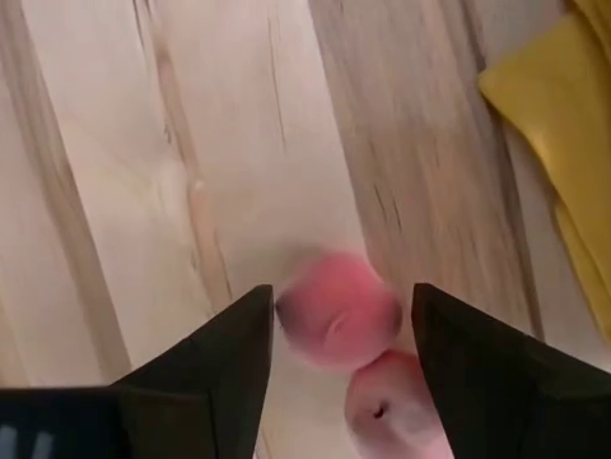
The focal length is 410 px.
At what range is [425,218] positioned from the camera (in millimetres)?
119

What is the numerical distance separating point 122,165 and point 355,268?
81mm

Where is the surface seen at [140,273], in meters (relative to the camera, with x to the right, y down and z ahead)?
(-0.055, 0.015, 0.138)

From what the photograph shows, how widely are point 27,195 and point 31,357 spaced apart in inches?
2.34

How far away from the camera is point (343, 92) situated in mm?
118

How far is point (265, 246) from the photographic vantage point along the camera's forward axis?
0.424ft

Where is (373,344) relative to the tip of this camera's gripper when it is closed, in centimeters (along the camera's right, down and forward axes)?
(0.7, 1.3, 0.5)

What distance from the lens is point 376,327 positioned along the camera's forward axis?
0.370 feet

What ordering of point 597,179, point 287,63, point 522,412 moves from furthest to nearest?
point 287,63
point 597,179
point 522,412

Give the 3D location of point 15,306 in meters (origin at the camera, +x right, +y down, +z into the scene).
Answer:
(-0.104, 0.028, 0.148)

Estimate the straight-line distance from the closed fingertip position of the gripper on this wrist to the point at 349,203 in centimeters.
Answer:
3.0

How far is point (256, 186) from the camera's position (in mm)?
127

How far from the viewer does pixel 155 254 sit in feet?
0.446

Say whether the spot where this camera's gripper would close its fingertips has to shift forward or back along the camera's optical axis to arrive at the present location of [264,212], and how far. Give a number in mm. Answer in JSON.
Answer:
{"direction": "forward", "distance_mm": 19}

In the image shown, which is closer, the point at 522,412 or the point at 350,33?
the point at 522,412

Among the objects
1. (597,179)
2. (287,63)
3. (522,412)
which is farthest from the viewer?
(287,63)

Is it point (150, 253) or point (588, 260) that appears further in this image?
point (150, 253)

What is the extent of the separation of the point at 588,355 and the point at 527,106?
2.89 inches

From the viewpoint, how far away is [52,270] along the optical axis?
0.471 feet

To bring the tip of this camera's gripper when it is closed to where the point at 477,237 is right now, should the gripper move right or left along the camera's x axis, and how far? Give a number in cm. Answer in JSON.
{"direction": "right", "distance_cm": 3.8}

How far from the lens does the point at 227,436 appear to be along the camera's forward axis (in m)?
0.066

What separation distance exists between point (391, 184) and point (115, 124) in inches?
3.47

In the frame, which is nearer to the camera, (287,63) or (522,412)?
(522,412)

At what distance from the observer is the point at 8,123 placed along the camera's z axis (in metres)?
0.137

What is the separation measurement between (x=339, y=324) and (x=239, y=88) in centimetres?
7.4

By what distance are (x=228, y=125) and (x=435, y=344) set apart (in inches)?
3.31

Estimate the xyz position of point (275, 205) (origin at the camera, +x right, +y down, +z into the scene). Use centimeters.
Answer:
(-0.9, -0.7, 12.7)
